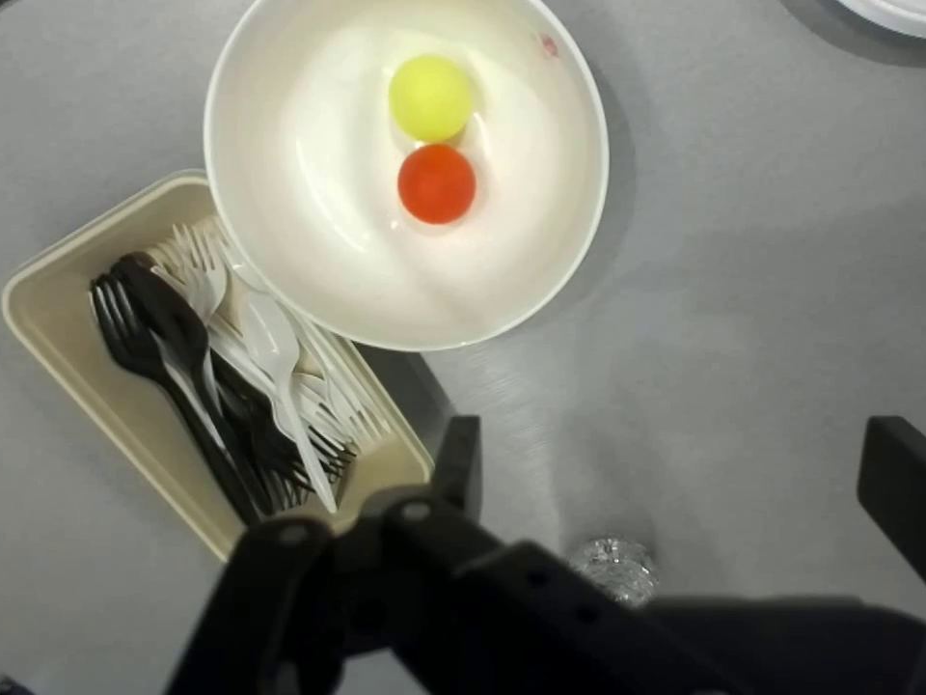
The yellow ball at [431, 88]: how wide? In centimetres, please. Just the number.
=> 3.9
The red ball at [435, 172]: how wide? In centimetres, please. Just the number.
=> 3.9
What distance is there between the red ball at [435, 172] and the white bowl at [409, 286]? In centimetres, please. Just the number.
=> 6.4
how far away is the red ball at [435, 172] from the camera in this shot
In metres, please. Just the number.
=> 0.352
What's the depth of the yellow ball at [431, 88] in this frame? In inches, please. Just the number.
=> 13.3
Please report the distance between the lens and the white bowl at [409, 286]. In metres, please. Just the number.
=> 0.382
